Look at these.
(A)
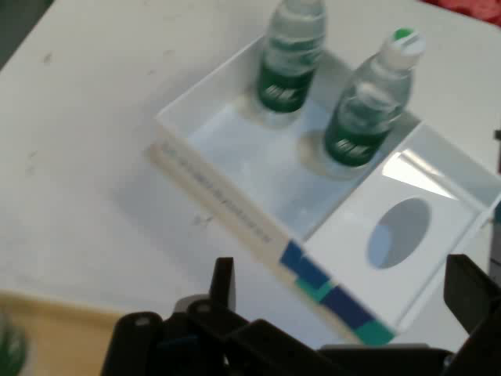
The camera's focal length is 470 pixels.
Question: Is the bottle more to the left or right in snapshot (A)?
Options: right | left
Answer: right

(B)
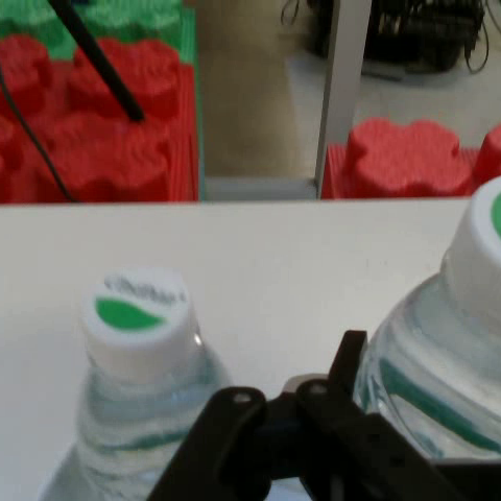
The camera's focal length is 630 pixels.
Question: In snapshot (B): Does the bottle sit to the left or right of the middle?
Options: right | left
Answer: left

